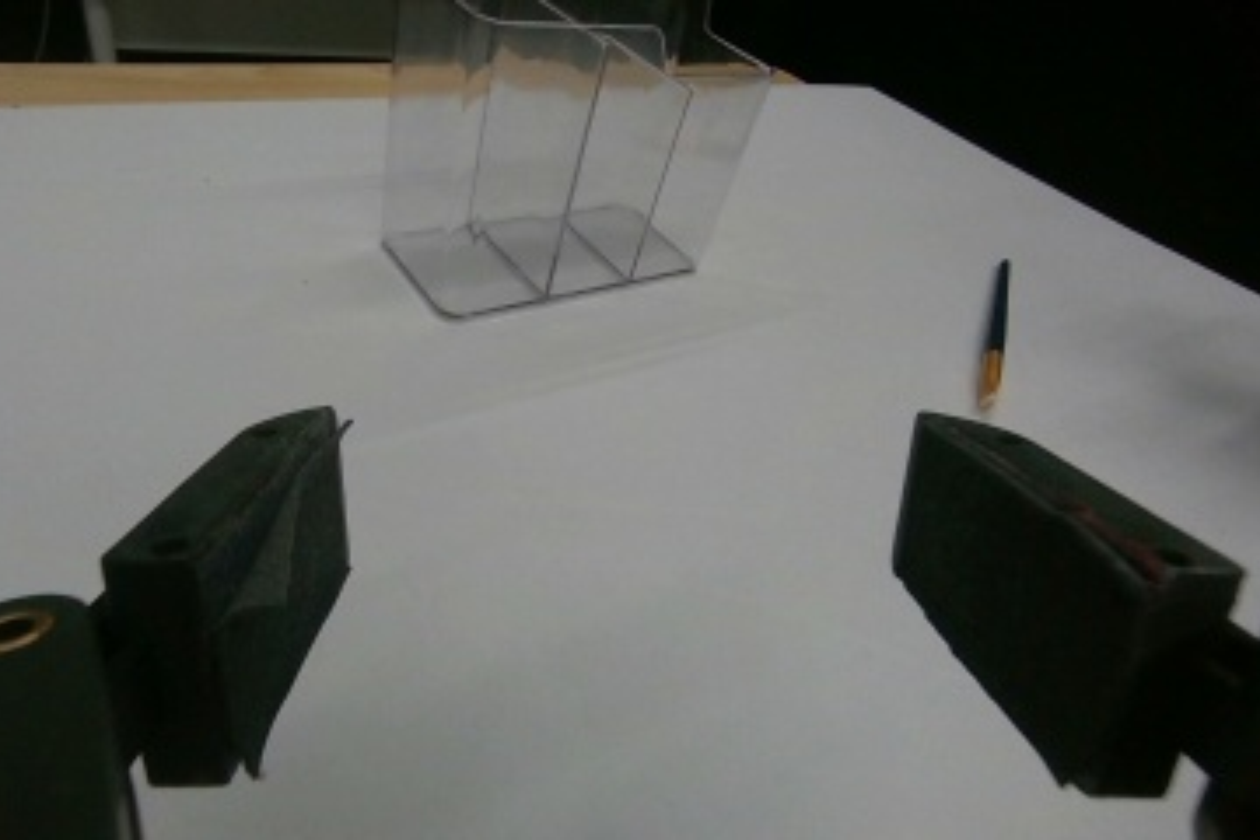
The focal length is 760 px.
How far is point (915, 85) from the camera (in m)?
1.01
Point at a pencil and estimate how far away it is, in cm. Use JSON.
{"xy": [992, 365], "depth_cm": 31.3}
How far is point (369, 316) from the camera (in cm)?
26.0
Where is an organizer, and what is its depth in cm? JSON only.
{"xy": [579, 103], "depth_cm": 23.3}
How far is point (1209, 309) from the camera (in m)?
0.43
